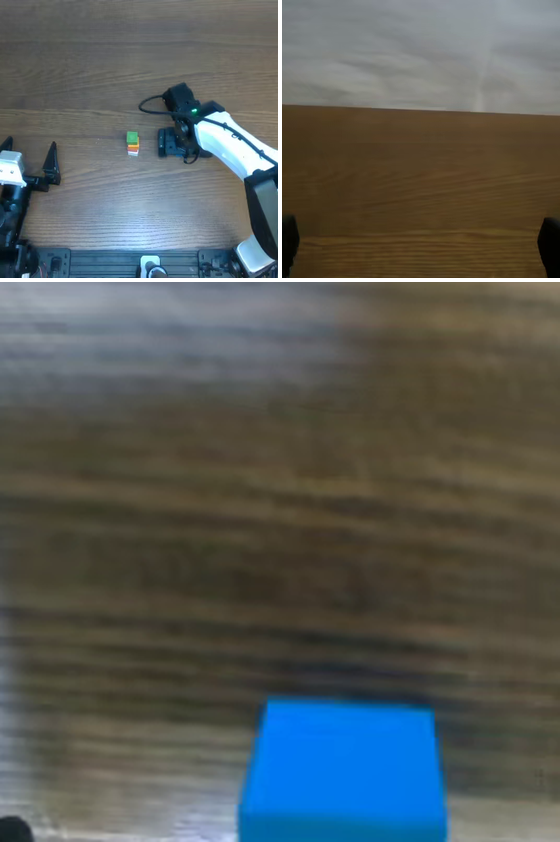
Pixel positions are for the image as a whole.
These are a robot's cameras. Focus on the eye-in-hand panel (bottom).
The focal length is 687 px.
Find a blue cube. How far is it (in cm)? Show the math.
Location: (343, 828)
Edges: (238, 825), (446, 839)
Apparent span = sqrt((446 - 238)^2 + (839 - 825)^2) = 208 px
Actual span ≈ 2.6 cm
Depth = focal length * actual span / apparent span = 687 * 2.6 / 208 = 8.6 cm
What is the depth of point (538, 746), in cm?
10.7
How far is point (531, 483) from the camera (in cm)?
9.0
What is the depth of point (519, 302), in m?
0.082
